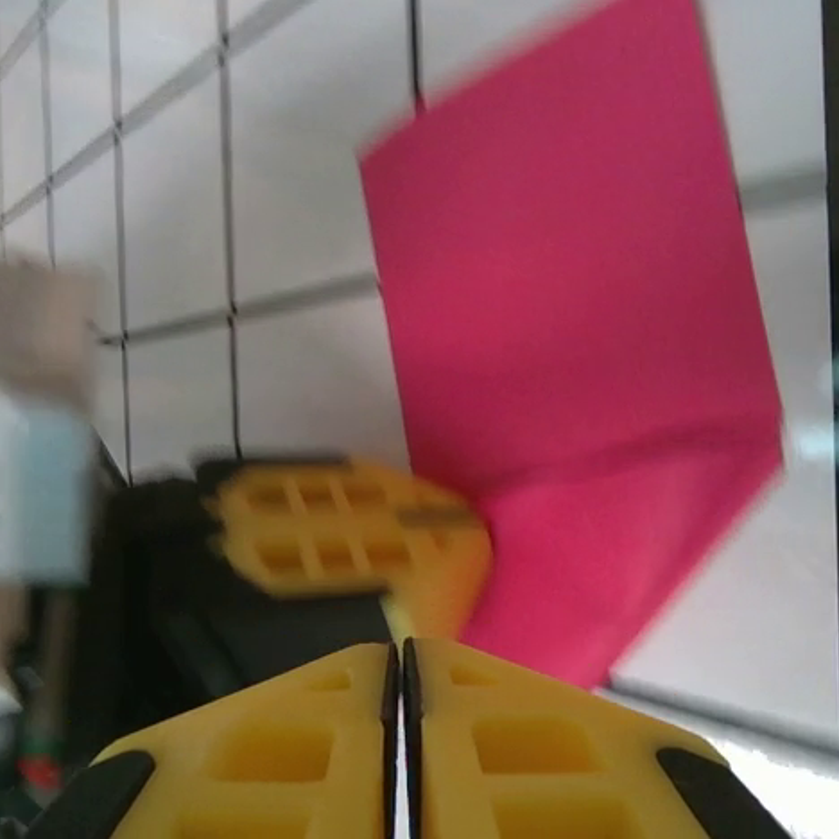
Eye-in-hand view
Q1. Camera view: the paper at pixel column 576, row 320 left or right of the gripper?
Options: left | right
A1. right

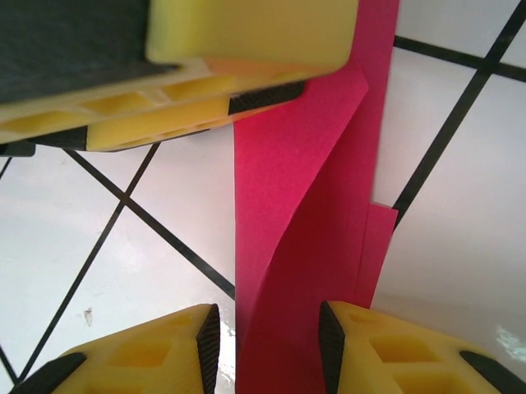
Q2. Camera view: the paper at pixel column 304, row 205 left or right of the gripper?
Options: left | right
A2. right

